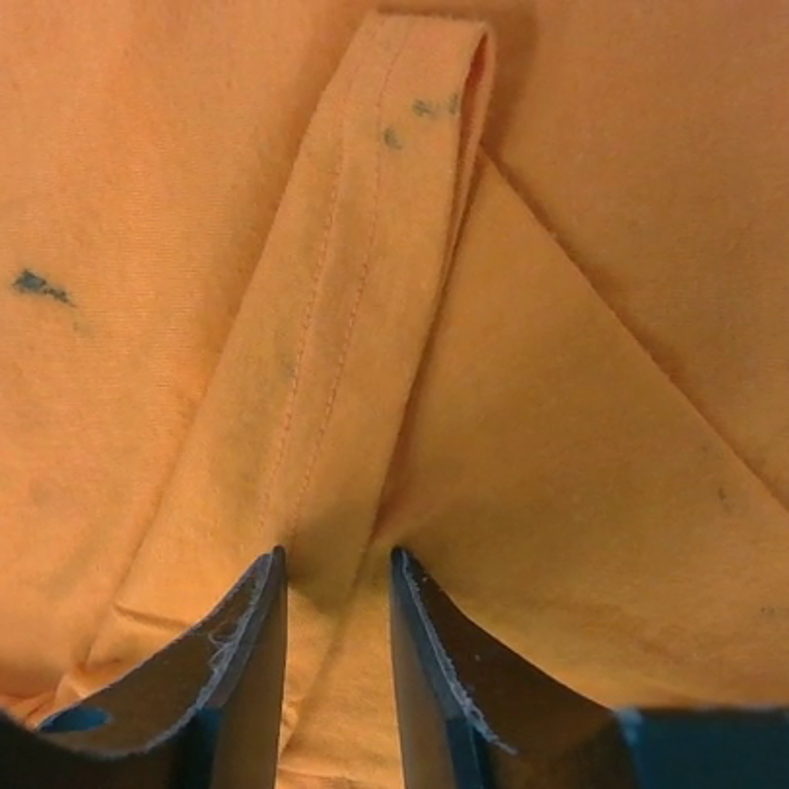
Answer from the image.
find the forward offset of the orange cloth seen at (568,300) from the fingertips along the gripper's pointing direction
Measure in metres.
0.019

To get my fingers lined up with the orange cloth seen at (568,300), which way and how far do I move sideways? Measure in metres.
0.038 right

